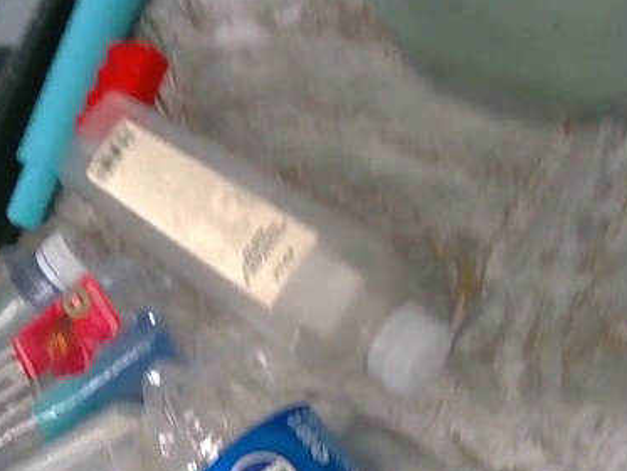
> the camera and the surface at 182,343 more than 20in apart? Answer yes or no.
No.
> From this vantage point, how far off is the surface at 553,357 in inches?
9.9in.
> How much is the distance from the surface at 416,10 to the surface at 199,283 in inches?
5.3in.
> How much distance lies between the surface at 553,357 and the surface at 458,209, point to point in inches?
3.0in.
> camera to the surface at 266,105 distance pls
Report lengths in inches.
14.1in.
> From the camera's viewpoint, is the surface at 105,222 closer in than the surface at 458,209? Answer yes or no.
No.
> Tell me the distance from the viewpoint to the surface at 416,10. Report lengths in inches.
10.0in.
